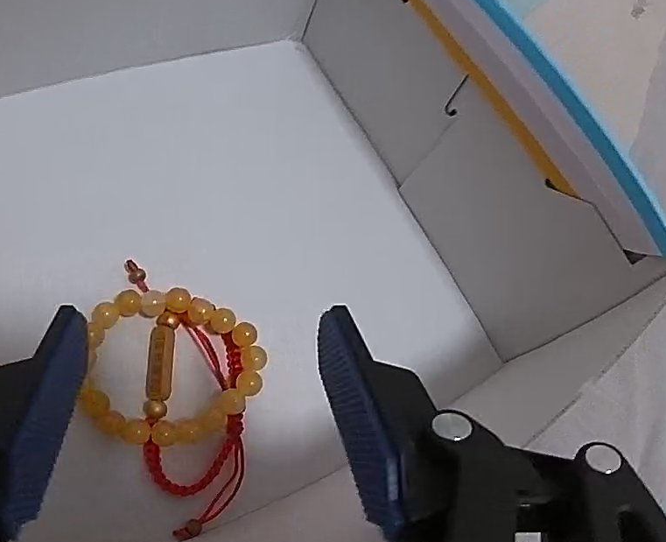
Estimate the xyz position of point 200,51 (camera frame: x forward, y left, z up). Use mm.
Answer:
(271, 70, 120)

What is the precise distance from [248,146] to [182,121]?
3.6cm

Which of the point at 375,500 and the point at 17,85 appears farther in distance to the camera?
the point at 17,85

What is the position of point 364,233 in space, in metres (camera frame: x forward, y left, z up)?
(0.264, -0.016, 0.018)

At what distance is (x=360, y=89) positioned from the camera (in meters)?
0.279

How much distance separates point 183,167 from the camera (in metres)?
0.242

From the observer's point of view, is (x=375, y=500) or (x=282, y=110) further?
(x=282, y=110)

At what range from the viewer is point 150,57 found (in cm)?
25.5

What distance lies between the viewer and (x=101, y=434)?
183 mm

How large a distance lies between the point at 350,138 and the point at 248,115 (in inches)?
2.23

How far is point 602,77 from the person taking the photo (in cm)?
45.8

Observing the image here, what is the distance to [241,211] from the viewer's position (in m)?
0.244

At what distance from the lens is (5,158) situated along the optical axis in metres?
0.209

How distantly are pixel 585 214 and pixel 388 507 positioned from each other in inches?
6.24

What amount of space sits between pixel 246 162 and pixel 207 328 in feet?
0.289

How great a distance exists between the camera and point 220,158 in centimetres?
25.1
